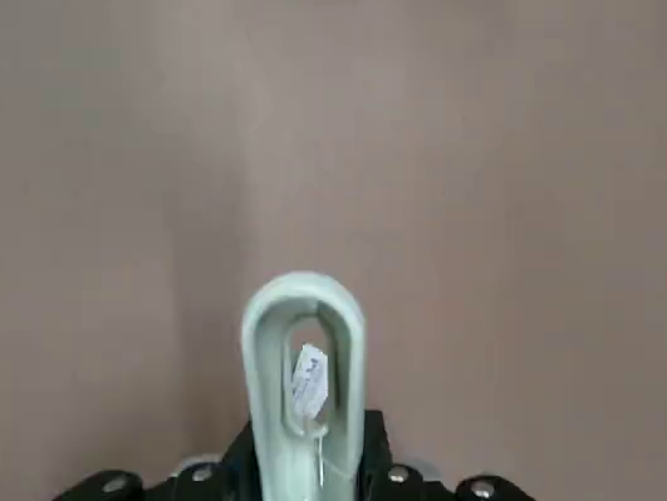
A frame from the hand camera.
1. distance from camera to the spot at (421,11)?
328 millimeters
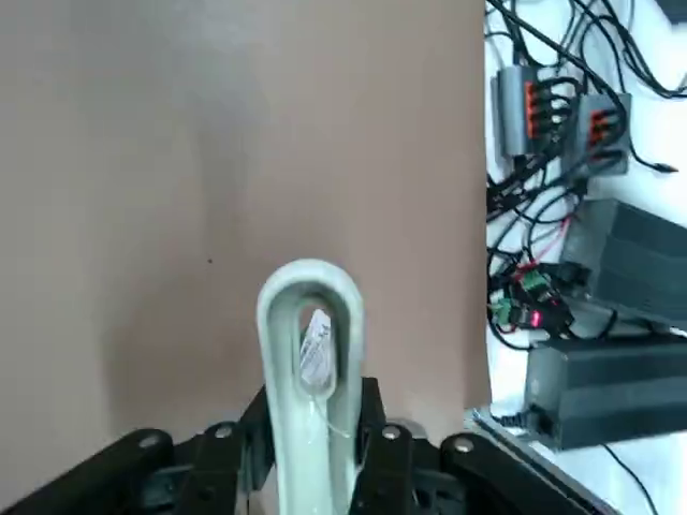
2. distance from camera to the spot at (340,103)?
402 millimeters
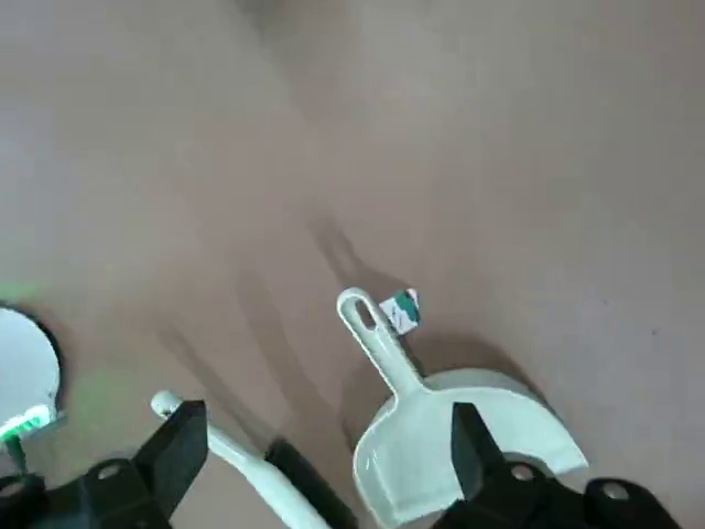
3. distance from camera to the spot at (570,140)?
393 millimeters
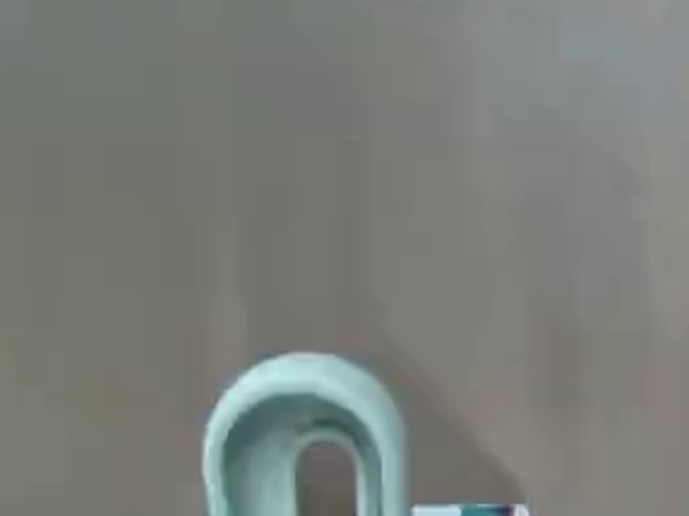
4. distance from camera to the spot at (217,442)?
169 millimeters
